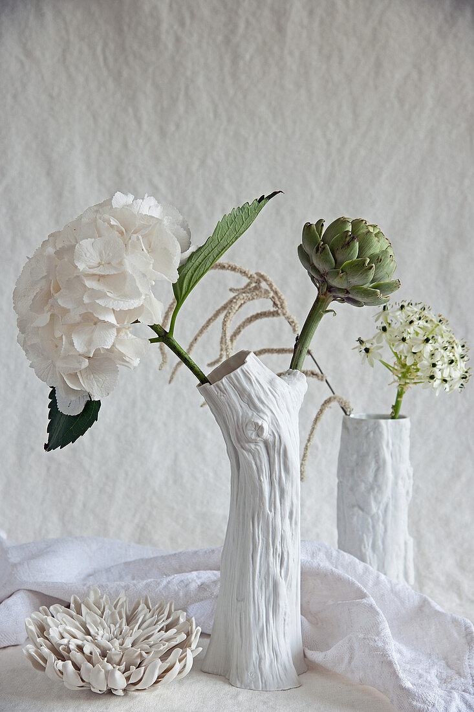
Q1. Find out if the green serrated leaf at (217,246) is farther than 39 cm from the camera
Answer yes or no.
A1. Yes

Q2. distance the textured white vase at (259,525) and the green stem at (309,330)
Answer in a sentence.
A2. The real-world distance between the textured white vase at (259,525) and the green stem at (309,330) is approximately 18.3 cm.

Q3. Estimate depth: the green stem at (309,330). Answer in a sentence.
A3. From where the picture was taken, the green stem at (309,330) is about 96.5 cm away.

Q4. From where this photo was taken, how far away is the point at (375,461)? Answer in a sentence.
A4. In this image, the depth of the point at (375,461) is roughly 118.2 cm.

Q5. What is the distance between the camera and the textured white vase at (259,525)? Answer in a sentence.
A5. The depth of the textured white vase at (259,525) is 93.0 cm.

Q6. How far is the artichoke from me, looking through this camera? Tell me briefly.
A6. The camera is separated from the artichoke by 91.4 cm.

Q7. Along the viewing direction, how far away is the point at (45,269)? Answer in a sentence.
A7. In this image, the depth of the point at (45,269) is roughly 85.7 cm.

